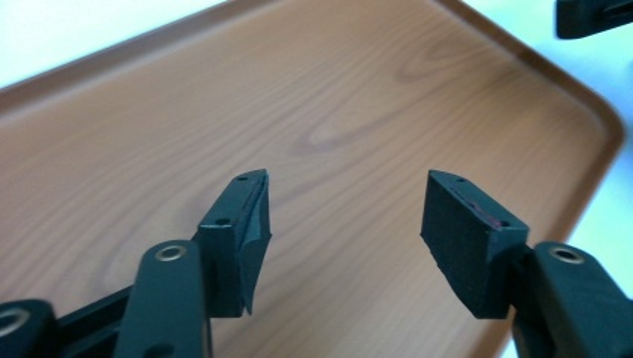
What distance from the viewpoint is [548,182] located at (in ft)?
0.70

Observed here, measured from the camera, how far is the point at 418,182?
0.20 meters

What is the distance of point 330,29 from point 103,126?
0.17 m

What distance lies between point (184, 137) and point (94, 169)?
0.157 feet

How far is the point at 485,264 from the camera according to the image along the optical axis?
0.07m

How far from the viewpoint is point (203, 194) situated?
0.566 ft

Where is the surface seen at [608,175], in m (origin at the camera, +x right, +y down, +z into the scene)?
(0.203, -0.003, 0.224)

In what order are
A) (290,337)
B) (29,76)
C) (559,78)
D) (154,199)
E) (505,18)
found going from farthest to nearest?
(505,18)
(559,78)
(29,76)
(154,199)
(290,337)

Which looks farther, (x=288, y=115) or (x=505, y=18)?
(x=505, y=18)

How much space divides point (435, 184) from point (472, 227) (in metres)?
0.02

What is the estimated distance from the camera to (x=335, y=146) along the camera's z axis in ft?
0.66

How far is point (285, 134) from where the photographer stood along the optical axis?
0.653ft

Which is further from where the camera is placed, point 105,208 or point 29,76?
point 29,76

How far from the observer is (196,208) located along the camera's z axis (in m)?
0.17

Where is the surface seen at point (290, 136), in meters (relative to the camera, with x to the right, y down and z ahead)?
(-0.016, -0.026, 0.199)

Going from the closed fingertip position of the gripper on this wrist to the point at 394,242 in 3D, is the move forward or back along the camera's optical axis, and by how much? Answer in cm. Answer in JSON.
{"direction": "forward", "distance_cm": 6.4}

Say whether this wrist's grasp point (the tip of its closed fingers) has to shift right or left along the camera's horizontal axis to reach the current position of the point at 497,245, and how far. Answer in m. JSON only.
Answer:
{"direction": "right", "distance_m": 0.031}

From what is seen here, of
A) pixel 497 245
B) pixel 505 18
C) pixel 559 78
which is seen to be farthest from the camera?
pixel 505 18

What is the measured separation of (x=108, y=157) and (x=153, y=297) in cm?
14.8

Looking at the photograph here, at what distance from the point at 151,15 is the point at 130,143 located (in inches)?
4.39

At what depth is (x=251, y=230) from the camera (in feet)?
0.27

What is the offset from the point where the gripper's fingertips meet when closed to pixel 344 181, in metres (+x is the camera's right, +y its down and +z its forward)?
(0.006, -0.006, 0.077)

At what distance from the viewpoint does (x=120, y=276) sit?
14.7 cm

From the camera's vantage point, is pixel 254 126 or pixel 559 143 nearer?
pixel 254 126

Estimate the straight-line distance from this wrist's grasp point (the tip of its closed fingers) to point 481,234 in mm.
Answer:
49

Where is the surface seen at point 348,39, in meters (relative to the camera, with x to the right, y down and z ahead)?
(0.025, -0.109, 0.251)

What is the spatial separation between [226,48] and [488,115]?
0.639 ft
